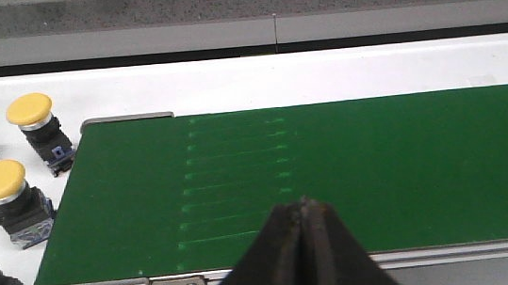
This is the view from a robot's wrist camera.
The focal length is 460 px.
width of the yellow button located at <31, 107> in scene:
4 cm
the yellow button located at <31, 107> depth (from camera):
41 cm
